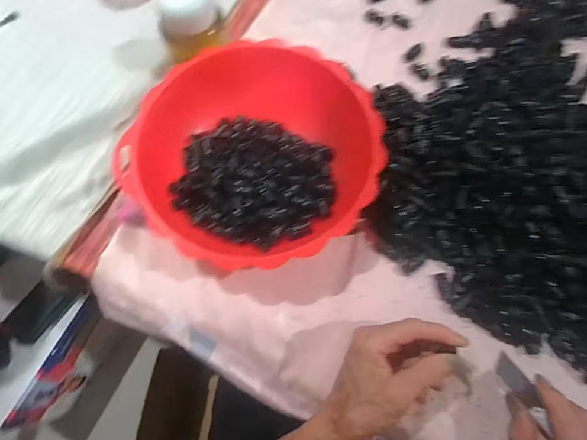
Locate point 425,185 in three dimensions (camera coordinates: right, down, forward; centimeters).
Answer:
(14.0, -3.6, 36.9)

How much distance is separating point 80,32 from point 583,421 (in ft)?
2.290

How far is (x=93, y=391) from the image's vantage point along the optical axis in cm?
80.6

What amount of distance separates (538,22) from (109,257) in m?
0.599

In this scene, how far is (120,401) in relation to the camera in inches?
32.72

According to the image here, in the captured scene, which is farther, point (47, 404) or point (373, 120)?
point (47, 404)

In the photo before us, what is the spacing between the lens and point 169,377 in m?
0.665

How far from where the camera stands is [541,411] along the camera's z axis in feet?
0.956

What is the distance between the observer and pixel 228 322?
36.2cm

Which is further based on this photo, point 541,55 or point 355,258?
point 541,55

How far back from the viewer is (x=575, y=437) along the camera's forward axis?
272 mm

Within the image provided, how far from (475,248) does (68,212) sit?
1.471ft

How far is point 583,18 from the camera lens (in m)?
0.452

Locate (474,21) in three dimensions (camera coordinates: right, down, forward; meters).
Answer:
(0.243, -0.267, 0.468)

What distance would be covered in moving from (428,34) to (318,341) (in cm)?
42.1

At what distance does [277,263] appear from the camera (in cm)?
31.8

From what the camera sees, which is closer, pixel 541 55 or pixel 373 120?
pixel 373 120

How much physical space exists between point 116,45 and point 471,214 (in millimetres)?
498

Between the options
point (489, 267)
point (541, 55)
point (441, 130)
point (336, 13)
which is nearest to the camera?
point (489, 267)

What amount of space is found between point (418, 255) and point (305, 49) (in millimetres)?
249

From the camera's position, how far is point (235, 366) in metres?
0.360

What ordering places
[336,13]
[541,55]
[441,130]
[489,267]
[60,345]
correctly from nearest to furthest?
[489,267]
[441,130]
[541,55]
[336,13]
[60,345]

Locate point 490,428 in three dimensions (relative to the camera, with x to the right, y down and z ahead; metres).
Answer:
(0.179, 0.190, 0.317)
